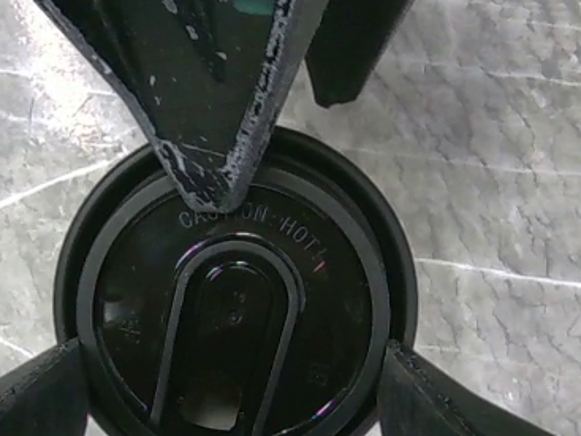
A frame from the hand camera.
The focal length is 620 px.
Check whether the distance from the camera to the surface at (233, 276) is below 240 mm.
yes
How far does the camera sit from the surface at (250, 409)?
Somewhere near 134 mm.
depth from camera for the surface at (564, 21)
About 243 mm.
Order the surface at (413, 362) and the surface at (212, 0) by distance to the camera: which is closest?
Looks like the surface at (212, 0).
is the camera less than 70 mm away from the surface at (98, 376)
no
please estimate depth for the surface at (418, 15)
That's 241 mm.
